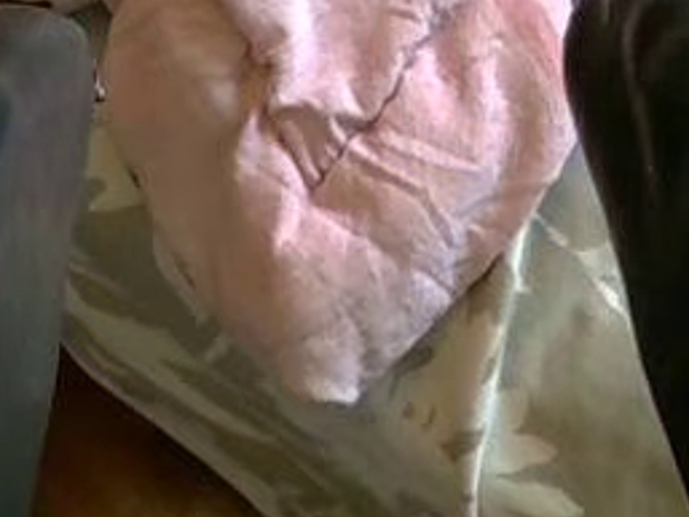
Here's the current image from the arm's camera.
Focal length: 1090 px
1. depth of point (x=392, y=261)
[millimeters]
Roughly 256 mm
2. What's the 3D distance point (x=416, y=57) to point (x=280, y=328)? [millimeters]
Roughly 73 mm
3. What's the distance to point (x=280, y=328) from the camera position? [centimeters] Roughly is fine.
Roughly 26 cm
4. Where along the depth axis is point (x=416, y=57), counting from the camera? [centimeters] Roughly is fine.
Roughly 26 cm
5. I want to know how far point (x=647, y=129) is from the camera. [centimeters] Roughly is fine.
Roughly 8 cm
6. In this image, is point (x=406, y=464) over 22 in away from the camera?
Nope
